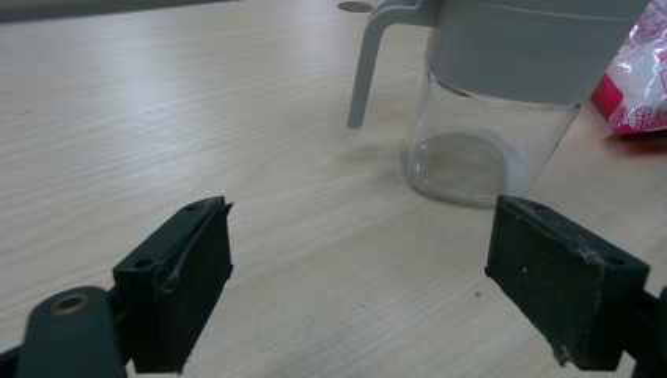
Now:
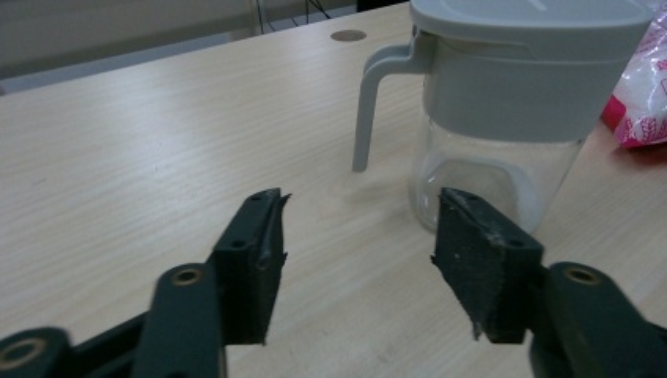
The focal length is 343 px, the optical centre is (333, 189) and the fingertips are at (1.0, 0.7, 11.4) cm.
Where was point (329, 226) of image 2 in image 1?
[318, 179]
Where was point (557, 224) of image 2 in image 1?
[544, 198]
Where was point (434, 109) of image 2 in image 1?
[436, 63]
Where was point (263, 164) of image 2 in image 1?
[258, 117]
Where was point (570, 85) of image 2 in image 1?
[573, 45]
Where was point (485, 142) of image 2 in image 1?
[485, 99]
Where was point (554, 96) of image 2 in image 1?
[556, 55]
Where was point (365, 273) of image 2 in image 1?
[351, 225]
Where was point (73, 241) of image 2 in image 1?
[56, 171]
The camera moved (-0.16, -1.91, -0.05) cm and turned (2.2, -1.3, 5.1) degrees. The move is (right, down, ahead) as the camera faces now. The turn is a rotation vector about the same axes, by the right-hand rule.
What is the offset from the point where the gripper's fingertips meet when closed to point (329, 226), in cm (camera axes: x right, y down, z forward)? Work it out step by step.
In image 1: (318, 179)
Lens distortion: small
Without the rotation = (318, 179) rotated by (-2.2, 1.3, -5.1) degrees = (326, 193)
Shift in y = 193 - 226 = -33 px
Pixels from centre = 193 - 189 = 4 px
Depth = (focal length · move down - pixels from centre · move ahead) / shift = (343 · (-1.91) - 4 · (-0.05)) / (-33) = (-655.13 - (-0.2)) / (-33) = -654.93 / (-33) = 19.8 cm
Right of the camera = (x - centre x) · depth / focal length = (329 - 333) · 19.8 / 343 = -0.2 cm
Down from the camera = (y - centre y) · depth / focal length = (226 - 189) · 19.8 / 343 = 2.1 cm
From the fingertips = (right, down, depth) - fingertips = (-0.2, 2.1, 19.8) - (1.0, 0.7, 11.4) = (-1.2, 1.4, 8.4) cm
Between the fingers? no
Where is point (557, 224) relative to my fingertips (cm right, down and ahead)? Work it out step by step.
In image 1: (544, 198)
Lens distortion: small
Without the rotation = (544, 198) rotated by (-2.2, 1.3, -5.1) degrees = (556, 192)
Shift in y = 192 - 224 = -32 px
Pixels from centre = 192 - 189 = 3 px
Depth = (focal length · move down - pixels from centre · move ahead) / shift = (343 · (-1.91) - 3 · (-0.05)) / (-32) = (-655.13 - (-0.15)) / (-32) = -654.98 / (-32) = 20.5 cm
Right of the camera = (x - centre x) · depth / focal length = (557 - 333) · 20.5 / 343 = 13.4 cm
Down from the camera = (y - centre y) · depth / focal length = (224 - 189) · 20.5 / 343 = 2.1 cm
From the fingertips = (right, down, depth) - fingertips = (13.4, 2.1, 20.5) - (1.0, 0.7, 11.4) = (12.4, 1.4, 9.1) cm
Between the fingers? no
